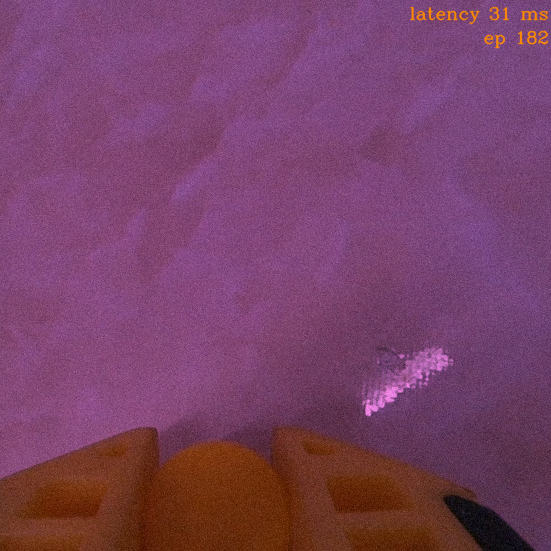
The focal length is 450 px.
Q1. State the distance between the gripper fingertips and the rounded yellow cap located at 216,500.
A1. 1.7cm

